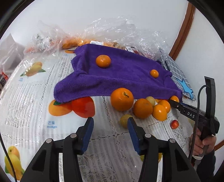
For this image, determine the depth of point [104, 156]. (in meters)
0.100 meters
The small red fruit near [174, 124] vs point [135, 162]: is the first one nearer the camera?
No
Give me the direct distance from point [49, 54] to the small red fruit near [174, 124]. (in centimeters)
41.9 centimeters
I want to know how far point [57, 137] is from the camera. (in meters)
0.098 meters
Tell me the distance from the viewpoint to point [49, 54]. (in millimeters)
210 millimeters
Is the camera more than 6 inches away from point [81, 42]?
Yes
